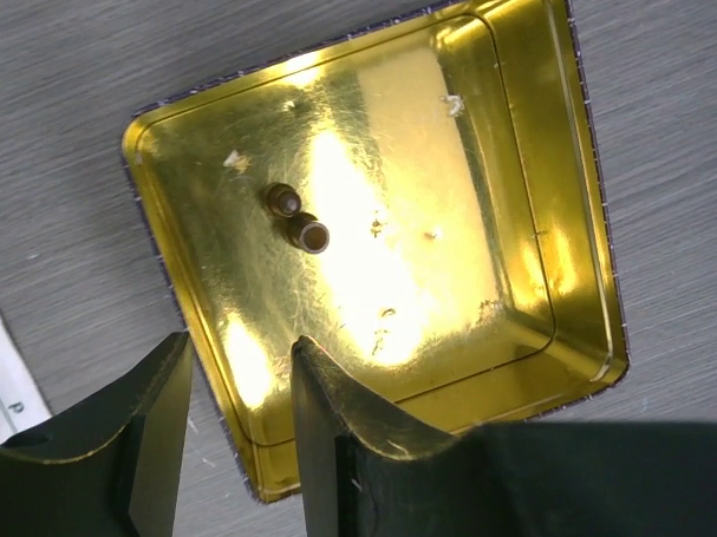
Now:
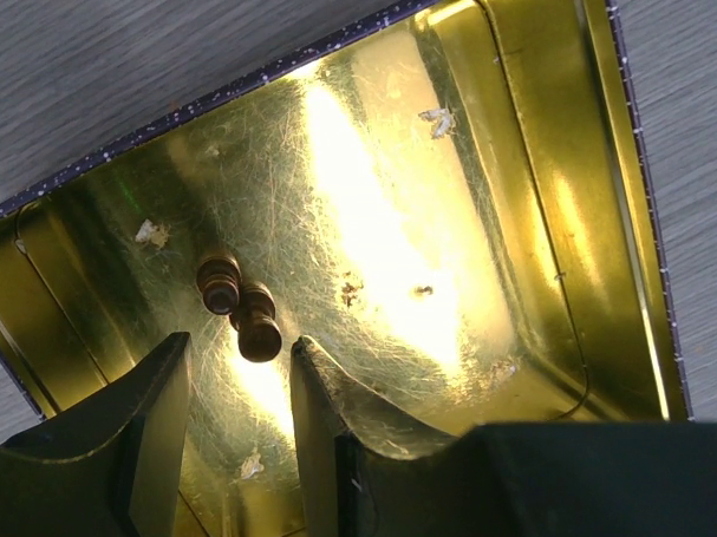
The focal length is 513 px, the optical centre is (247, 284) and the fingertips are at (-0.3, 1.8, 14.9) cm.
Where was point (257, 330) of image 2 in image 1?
[311, 231]
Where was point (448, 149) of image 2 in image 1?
[455, 126]
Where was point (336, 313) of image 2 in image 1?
[365, 242]
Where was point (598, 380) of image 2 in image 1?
[563, 325]
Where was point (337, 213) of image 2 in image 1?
[373, 163]
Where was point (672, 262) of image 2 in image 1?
[620, 238]
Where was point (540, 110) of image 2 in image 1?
[525, 101]
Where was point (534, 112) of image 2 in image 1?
[521, 106]
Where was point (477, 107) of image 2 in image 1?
[480, 98]
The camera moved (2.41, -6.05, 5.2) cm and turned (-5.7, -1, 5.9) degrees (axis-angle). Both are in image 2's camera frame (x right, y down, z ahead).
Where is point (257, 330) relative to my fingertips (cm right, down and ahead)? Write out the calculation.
Same point in image 1: (311, 231)
Lens distortion: small
Without the rotation = (311, 231) rotated by (5.7, 1, -5.9) degrees = (313, 172)
Shift in y = 172 - 330 = -158 px
Pixels from centre = 172 - 284 = -112 px
Depth = (focal length * move down - pixels from centre * move ahead) / shift = (513 * (-6.05) - (-112) * 5.2) / (-158) = (-3103.65 - (-582.4)) / (-158) = -2521.25 / (-158) = 16.0 cm
Right of the camera = (x - centre x) * depth / focal length = (257 - 247) * 16.0 / 513 = 0.3 cm
Down from the camera = (y - centre y) * depth / focal length = (330 - 284) * 16.0 / 513 = 1.4 cm
Offset = (right, down, depth) - fingertips = (0.3, 1.4, 16.0) - (-0.3, 1.8, 14.9) = (0.6, -0.4, 1.1) cm
Would the fingertips close on that exact spot? maybe
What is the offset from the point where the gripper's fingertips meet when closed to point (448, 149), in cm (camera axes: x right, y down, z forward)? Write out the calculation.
Same point in image 1: (455, 126)
Lens distortion: small
Without the rotation = (455, 126) rotated by (5.7, 1, -5.9) degrees = (453, 44)
Shift in y = 44 - 149 = -105 px
Pixels from centre = 44 - 284 = -240 px
Depth = (focal length * move down - pixels from centre * move ahead) / shift = (513 * (-6.05) - (-240) * 5.2) / (-105) = (-3103.65 - (-1248)) / (-105) = -1855.65 / (-105) = 17.7 cm
Right of the camera = (x - centre x) * depth / focal length = (448 - 247) * 17.7 / 513 = 6.9 cm
Down from the camera = (y - centre y) * depth / focal length = (149 - 284) * 17.7 / 513 = -4.7 cm
Offset = (right, down, depth) - fingertips = (6.9, -4.7, 17.7) - (-0.3, 1.8, 14.9) = (7.2, -6.5, 2.8) cm
Would the fingertips close on that exact spot? no
